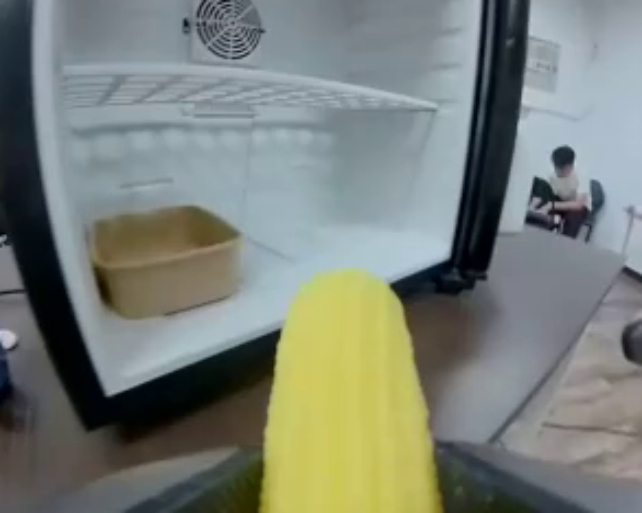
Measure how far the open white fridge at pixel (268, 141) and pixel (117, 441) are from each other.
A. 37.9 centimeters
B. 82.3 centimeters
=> A
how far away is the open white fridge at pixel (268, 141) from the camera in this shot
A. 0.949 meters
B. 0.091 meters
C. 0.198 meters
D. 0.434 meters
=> D
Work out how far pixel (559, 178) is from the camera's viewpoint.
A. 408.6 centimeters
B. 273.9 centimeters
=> B
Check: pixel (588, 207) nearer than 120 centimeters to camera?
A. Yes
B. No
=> B
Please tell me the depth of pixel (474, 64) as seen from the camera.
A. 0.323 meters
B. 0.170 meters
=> A
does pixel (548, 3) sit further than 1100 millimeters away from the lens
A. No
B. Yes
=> B
